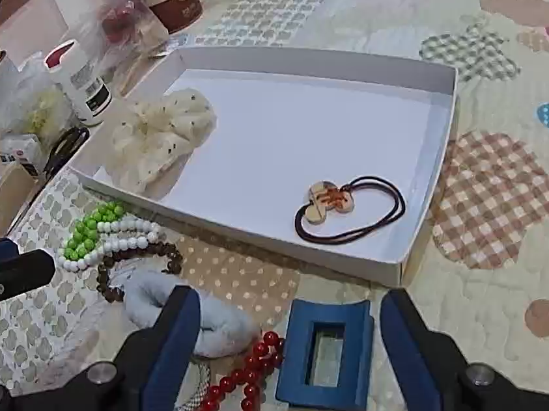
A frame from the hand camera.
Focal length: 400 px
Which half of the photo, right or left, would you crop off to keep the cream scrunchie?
right
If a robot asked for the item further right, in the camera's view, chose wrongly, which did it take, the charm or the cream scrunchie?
the cream scrunchie
